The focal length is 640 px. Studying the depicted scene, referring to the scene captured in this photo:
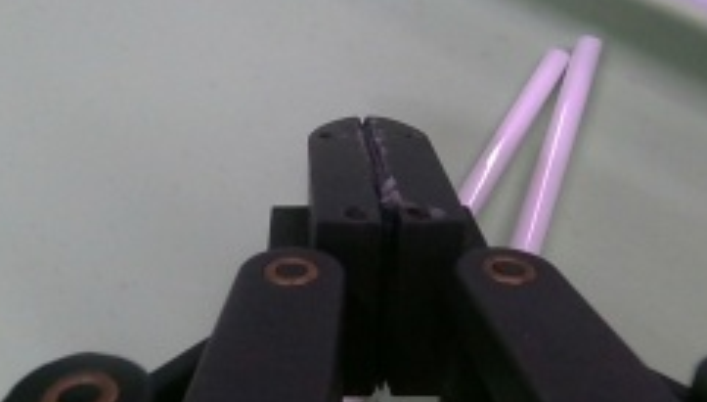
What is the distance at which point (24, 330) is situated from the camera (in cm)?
12.3

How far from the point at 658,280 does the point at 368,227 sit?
0.157ft

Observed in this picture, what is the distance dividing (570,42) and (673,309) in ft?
0.146

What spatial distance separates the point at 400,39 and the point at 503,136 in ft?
0.086

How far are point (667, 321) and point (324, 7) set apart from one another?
7.9 cm

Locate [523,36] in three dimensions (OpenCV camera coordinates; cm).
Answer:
(2.9, -2.8, 10.8)

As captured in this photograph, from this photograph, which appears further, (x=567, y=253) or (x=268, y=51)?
(x=268, y=51)

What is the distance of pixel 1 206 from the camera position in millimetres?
132

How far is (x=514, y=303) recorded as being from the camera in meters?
0.069

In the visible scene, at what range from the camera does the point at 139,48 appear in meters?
0.131

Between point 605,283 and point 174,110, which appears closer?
point 605,283

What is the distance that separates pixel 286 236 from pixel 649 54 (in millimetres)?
63

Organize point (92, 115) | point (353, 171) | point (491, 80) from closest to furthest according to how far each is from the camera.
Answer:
point (353, 171) → point (491, 80) → point (92, 115)

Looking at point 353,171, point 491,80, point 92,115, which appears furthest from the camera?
point 92,115

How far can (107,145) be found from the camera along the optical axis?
0.127m

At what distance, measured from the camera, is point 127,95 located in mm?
129

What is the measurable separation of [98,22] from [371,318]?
0.096m

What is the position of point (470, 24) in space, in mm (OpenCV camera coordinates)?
(20, -31, 111)

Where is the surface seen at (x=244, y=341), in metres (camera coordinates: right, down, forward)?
(-0.011, 0.014, 0.061)

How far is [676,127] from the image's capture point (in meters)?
0.099

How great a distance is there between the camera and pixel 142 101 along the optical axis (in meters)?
0.127

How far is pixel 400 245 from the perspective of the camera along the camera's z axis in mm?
75

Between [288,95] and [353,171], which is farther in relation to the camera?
[288,95]
